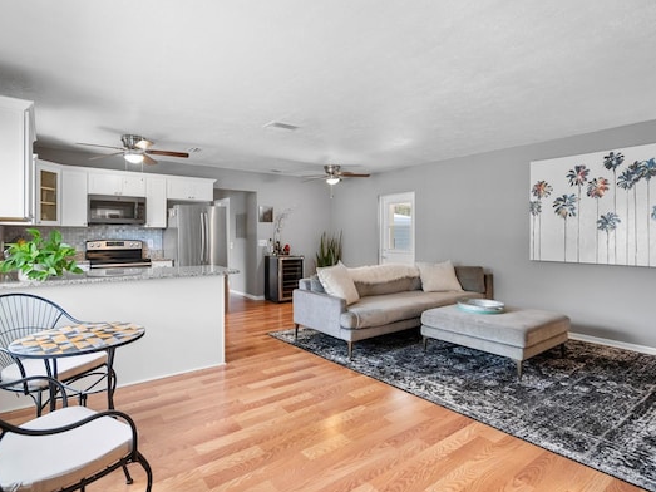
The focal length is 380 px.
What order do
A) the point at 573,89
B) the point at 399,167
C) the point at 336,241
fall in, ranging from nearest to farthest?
the point at 573,89, the point at 399,167, the point at 336,241

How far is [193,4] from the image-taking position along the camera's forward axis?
6.43 feet

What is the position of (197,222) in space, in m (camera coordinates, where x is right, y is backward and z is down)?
(-2.02, -5.79, -0.36)

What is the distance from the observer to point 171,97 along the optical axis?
10.6 feet

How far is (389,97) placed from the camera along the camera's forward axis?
3.35 meters

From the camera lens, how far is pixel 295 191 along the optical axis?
24.9 ft

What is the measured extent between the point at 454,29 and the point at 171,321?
3.03 metres

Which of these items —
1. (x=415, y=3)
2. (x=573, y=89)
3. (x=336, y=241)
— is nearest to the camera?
(x=415, y=3)

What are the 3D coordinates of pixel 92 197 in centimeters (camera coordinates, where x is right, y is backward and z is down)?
(-331, -517, -68)

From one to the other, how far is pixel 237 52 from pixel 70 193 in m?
3.89

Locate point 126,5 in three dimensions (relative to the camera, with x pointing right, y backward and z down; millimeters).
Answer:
(-1062, -1942, -1259)

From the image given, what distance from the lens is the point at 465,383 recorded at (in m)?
3.31

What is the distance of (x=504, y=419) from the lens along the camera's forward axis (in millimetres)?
2674

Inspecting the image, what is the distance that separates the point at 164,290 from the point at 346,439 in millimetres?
1925

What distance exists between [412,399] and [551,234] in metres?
3.15

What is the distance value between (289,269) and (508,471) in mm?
5330

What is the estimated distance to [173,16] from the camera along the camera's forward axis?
81.1 inches

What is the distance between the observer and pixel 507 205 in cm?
540

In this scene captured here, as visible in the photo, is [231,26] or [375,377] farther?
[375,377]

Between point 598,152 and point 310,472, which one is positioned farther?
point 598,152

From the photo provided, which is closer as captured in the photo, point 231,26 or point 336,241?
point 231,26

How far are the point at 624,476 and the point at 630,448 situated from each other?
348 mm

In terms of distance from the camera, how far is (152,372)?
3.19 m
